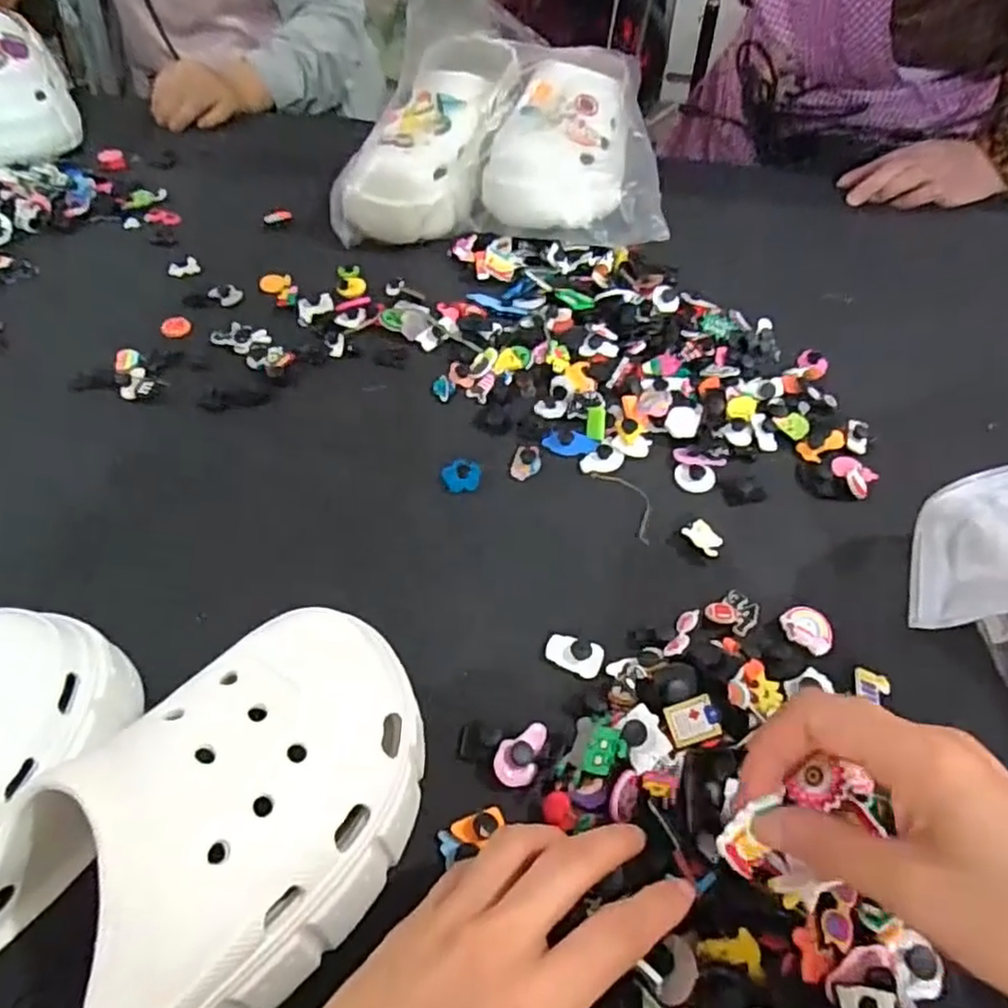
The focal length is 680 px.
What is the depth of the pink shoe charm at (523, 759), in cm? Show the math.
Endpoints: (533, 722), (514, 789)
Real size ~ 3.4 cm
Size in the image = sqrt((533 - 514)**2 + (789 - 722)**2) = 70 px
Distance = focal length * real size / size in the image = 680 * 3.4 / 70 = 33.0 cm
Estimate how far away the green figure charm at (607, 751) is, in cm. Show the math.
Endpoints: (615, 727), (595, 777)
Real size ~ 2.5 cm
Size in the image = sqrt((615 - 595)**2 + (777 - 727)**2) = 54 px
Distance = focal length * real size / size in the image = 680 * 2.5 / 54 = 31.5 cm
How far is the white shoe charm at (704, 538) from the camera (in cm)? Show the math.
Endpoints: (685, 525), (718, 556)
Real size ~ 2.8 cm
Size in the image = sqrt((718 - 685)**2 + (556 - 525)**2) = 45 px
Distance = focal length * real size / size in the image = 680 * 2.8 / 45 = 42.3 cm
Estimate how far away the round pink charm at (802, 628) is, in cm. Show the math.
Endpoints: (780, 614), (832, 647)
Real size ~ 3.4 cm
Size in the image = sqrt((832 - 780)**2 + (647 - 614)**2) = 62 px
Distance = focal length * real size / size in the image = 680 * 3.4 / 62 = 37.3 cm
